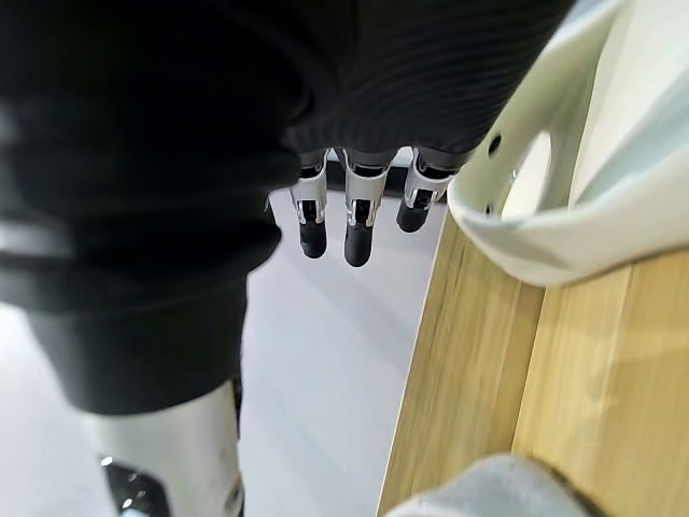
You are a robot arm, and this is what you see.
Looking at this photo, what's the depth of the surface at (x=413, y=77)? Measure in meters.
around 0.061m
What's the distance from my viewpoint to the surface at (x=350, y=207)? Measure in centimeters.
around 14.7cm
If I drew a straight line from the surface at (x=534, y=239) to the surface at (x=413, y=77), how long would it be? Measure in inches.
around 4.4in
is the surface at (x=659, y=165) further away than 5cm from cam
yes
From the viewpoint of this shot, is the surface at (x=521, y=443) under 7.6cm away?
no
